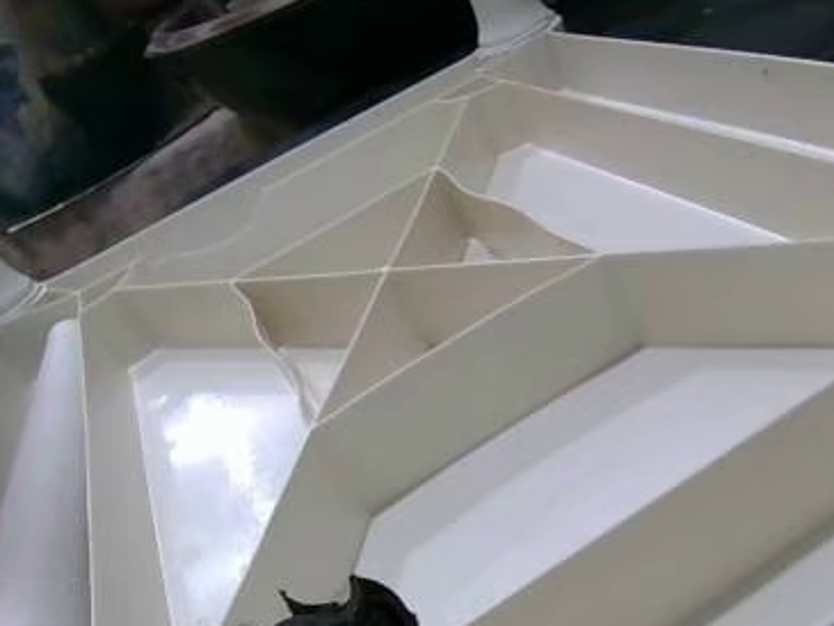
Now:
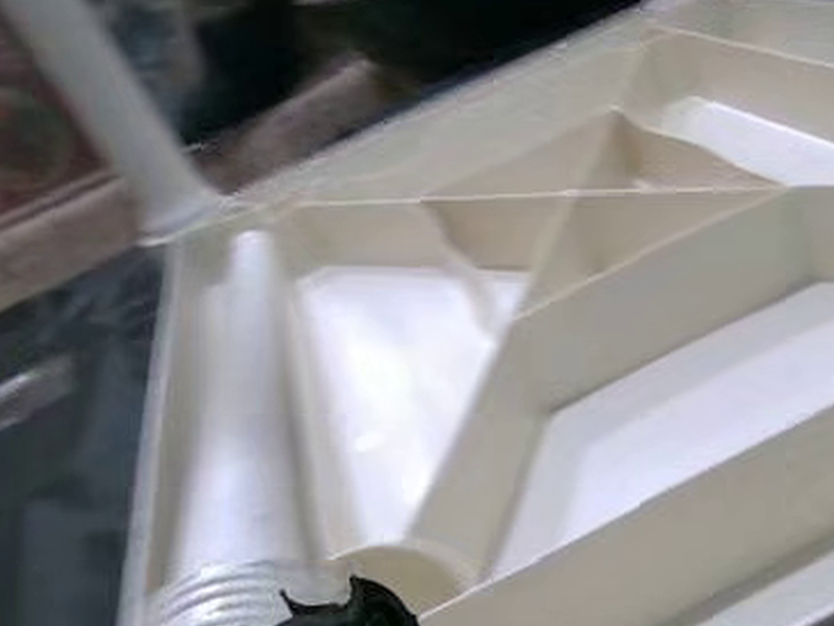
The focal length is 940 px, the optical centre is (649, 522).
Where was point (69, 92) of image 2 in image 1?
out of view
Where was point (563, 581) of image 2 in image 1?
out of view
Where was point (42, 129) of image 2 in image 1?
out of view
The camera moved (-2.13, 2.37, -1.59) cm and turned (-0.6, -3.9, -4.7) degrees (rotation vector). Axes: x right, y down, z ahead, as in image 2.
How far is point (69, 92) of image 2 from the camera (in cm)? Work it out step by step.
In image 1: out of view, so can't triangulate
Estimated depth ≈ 42.1 cm
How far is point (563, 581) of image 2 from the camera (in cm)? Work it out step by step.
In image 1: out of view, so can't triangulate
Estimated depth ≈ 15.0 cm
